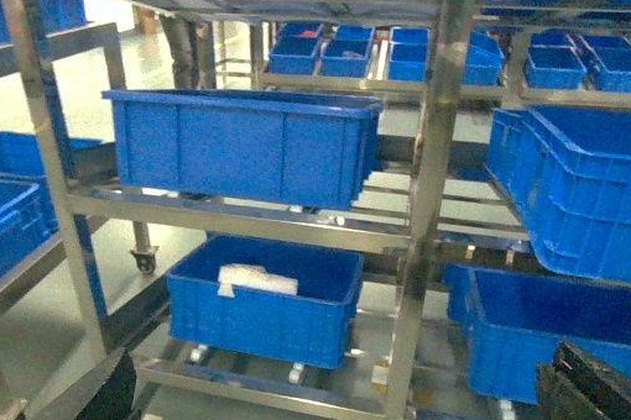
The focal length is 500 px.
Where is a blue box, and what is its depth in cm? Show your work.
Location: (303, 327)
Endpoints: (167, 279), (355, 313)
Size in pixels = sqrt((355 - 167)^2 + (313 - 279)^2) = 191 px
True size: about 42.7 cm
Distance = focal length * true size / size in pixels = 500 * 42.7 / 191 = 111.8 cm
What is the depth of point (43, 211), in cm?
132.6
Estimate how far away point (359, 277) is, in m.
1.21
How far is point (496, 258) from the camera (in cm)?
77.9
